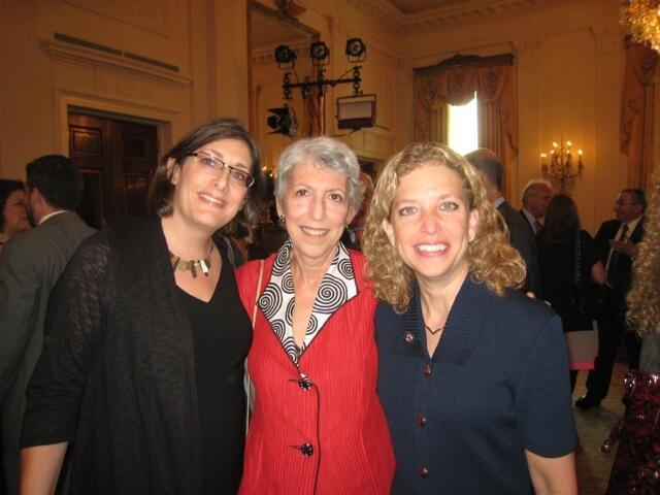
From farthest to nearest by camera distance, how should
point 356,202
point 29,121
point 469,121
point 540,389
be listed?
point 469,121
point 29,121
point 356,202
point 540,389

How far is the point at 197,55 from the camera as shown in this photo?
6297 millimetres

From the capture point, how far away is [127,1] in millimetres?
5383

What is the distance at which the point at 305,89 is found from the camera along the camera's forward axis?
8352 mm

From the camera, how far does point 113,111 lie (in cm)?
532

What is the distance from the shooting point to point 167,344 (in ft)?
4.70

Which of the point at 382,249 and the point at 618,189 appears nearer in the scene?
the point at 382,249

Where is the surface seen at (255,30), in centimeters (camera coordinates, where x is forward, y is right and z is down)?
(891, -139, -402)

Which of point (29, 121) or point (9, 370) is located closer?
point (9, 370)

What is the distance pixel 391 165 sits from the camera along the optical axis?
1.55 m

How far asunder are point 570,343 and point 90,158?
5218 millimetres

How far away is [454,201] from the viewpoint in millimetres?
1456

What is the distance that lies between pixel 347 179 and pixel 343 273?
35 cm

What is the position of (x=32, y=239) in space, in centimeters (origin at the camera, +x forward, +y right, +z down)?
(247, -153, -4)

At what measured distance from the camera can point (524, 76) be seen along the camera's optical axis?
32.1 ft

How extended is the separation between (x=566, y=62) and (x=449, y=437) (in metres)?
10.0

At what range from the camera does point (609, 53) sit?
356 inches

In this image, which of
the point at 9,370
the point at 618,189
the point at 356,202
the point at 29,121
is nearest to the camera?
the point at 356,202

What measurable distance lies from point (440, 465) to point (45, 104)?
4.99 metres

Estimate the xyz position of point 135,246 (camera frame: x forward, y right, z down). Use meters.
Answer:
(1.52, -0.61, 0.00)

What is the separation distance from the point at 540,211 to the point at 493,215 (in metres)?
3.82

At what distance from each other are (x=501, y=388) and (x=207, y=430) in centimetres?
94

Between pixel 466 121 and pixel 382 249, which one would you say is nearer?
pixel 382 249
